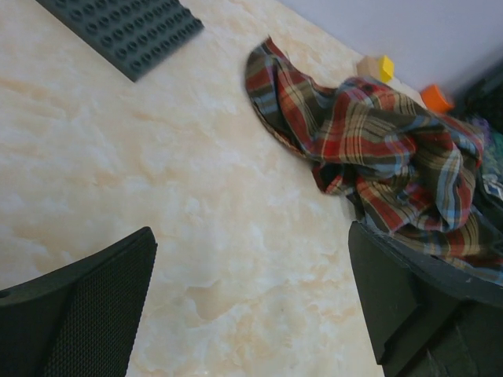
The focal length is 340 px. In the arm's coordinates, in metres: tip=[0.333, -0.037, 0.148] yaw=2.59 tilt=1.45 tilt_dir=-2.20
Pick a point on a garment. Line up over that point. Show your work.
Garment: at (394, 153)
Going straight down, the gripper lands at: (158, 298)
Error right in the image ≈ 0.191 m
Error up in the image ≈ 0.149 m
Image right, in the arm's axes = (cos(yaw), sin(yaw)) = (cos(2.59), sin(2.59)) = (-0.852, 0.524)
Image up, in the arm's axes = (-sin(yaw), cos(yaw)) = (-0.524, -0.852)
Move = error right × image right + error up × image up = 0.191 × (-0.852, 0.524) + 0.149 × (-0.524, -0.852) = (-0.241, -0.027) m
Goal = tip + move = (0.333, -0.037) + (-0.241, -0.027) = (0.092, -0.064) m
Distance to move = √((-0.241)² + (-0.027)²) = 0.243 m
Lined up already (within 0.02 m)? 0.243 ≥ 0.02, so no
